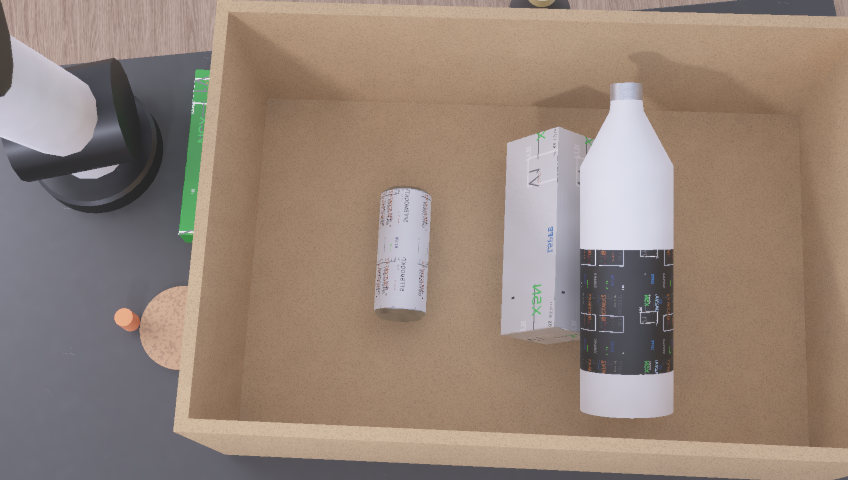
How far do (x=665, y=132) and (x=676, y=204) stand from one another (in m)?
0.081

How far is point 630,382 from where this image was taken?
1114 mm

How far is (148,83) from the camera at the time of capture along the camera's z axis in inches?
53.07

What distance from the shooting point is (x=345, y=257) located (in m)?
1.284

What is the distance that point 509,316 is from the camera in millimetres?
1206

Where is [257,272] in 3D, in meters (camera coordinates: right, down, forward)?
(-0.176, 0.034, 1.283)

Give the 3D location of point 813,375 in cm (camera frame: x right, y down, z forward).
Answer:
(38.8, 13.5, 120.6)

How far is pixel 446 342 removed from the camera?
125.5 cm

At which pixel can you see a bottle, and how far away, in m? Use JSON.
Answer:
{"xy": [626, 266], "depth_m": 1.112}

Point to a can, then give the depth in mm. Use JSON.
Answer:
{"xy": [402, 254], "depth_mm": 1227}

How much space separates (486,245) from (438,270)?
0.188ft

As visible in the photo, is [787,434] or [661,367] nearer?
[661,367]

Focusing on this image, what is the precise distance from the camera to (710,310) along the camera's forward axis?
1253 mm

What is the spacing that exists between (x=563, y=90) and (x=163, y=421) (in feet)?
1.769

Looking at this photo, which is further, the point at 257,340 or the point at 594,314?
the point at 257,340

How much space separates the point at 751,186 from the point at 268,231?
20.32 inches

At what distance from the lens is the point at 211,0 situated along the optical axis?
2.188m

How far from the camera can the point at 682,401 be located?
4.034 feet

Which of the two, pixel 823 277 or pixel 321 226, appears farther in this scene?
pixel 321 226
